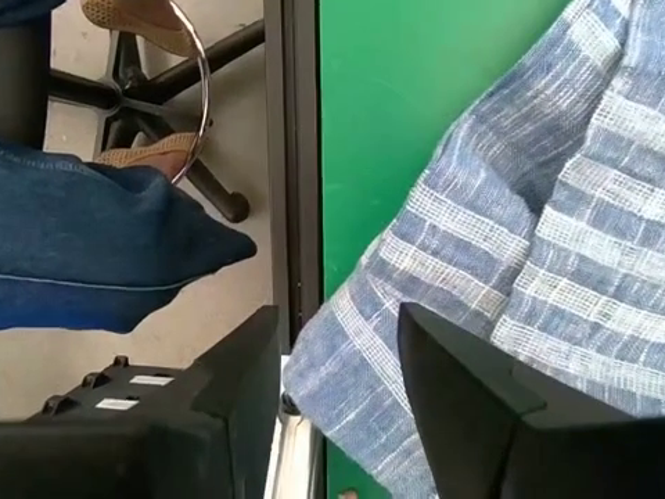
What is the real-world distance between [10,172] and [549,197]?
40.0cm

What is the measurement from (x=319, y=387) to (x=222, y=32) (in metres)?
1.023

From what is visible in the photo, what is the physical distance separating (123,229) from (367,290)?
327 mm

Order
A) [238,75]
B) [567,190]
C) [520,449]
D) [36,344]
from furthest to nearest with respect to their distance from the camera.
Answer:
1. [36,344]
2. [238,75]
3. [567,190]
4. [520,449]

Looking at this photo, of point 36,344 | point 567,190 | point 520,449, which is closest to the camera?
point 520,449

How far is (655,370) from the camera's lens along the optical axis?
128 millimetres

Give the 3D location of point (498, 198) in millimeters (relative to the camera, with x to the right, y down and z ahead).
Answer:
(46, -14, 127)

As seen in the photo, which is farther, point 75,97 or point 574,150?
point 75,97

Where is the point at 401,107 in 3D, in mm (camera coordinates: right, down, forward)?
(25, -52, 166)

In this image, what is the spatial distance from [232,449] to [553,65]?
0.401 ft

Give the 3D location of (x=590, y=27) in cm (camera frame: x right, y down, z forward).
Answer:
(6.6, -5.7, 11.9)

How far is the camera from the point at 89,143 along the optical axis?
37.22 inches

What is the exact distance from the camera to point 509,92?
0.423 feet

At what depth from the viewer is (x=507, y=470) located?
0.218 feet

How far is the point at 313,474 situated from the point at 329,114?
0.140m

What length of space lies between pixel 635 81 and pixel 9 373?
1.735 m

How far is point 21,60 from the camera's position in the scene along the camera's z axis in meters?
0.427

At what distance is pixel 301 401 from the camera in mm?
157

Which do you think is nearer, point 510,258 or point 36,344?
point 510,258

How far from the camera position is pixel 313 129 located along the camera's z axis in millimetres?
173

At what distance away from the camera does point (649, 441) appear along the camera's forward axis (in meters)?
0.043

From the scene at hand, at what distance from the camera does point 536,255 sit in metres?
0.125

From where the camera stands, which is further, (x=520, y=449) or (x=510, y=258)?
(x=510, y=258)
